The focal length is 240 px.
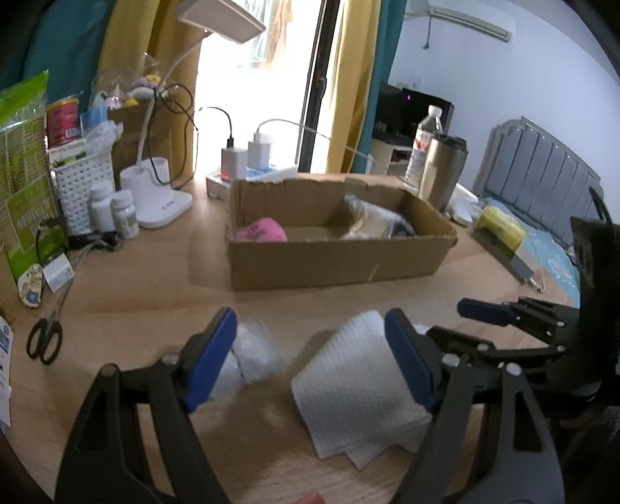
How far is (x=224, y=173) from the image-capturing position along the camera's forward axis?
0.37 meters

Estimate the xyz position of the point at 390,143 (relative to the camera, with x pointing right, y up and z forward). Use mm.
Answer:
(475, 614, 1210)

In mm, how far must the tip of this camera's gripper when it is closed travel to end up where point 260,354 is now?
51

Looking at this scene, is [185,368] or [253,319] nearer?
[185,368]

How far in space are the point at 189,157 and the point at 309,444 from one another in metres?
0.59

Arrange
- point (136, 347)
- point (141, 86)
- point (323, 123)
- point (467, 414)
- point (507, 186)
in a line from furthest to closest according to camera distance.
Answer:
point (507, 186), point (323, 123), point (141, 86), point (136, 347), point (467, 414)

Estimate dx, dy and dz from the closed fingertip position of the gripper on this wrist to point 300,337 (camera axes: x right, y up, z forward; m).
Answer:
(-0.006, -0.040, 0.066)

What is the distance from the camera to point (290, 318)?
210 millimetres

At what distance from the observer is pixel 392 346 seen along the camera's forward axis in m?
0.10

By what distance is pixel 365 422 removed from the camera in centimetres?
11.9

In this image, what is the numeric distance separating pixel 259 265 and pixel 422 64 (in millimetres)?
2328

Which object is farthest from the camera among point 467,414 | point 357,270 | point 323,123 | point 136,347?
point 323,123

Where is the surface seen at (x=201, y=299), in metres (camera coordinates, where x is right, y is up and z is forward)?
(-0.102, -0.047, 0.208)

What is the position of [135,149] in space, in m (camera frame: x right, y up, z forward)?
(-0.299, 0.175, 0.305)

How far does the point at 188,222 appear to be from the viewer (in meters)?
0.31

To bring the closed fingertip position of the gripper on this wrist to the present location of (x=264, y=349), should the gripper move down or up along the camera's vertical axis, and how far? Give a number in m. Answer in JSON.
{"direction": "down", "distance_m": 0.034}

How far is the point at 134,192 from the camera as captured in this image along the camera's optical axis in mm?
262

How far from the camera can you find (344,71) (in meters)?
0.80

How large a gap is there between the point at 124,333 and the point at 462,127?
2.38 metres

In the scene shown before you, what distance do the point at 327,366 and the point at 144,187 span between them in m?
0.33

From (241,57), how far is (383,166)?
4.003 feet

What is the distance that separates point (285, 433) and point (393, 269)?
0.20 meters

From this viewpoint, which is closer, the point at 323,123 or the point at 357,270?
the point at 357,270

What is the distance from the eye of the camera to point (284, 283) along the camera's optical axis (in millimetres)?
230

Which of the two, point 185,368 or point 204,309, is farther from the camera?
point 204,309

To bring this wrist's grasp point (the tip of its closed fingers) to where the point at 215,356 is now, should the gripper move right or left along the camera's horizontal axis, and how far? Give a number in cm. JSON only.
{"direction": "left", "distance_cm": 3.8}

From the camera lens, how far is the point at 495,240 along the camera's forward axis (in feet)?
1.29
